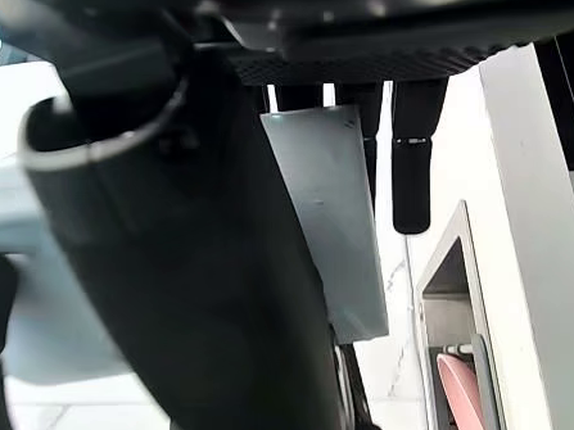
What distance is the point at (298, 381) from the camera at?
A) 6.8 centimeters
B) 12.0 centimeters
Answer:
A
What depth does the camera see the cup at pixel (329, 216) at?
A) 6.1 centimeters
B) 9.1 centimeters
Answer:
B
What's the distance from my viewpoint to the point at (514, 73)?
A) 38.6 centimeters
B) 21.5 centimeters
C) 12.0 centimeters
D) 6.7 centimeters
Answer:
B
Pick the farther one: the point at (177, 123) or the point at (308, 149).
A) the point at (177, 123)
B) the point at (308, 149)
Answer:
B
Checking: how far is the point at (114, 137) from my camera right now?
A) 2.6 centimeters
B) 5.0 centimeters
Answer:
B
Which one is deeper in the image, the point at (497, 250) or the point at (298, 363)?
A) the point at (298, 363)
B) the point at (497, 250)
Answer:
B
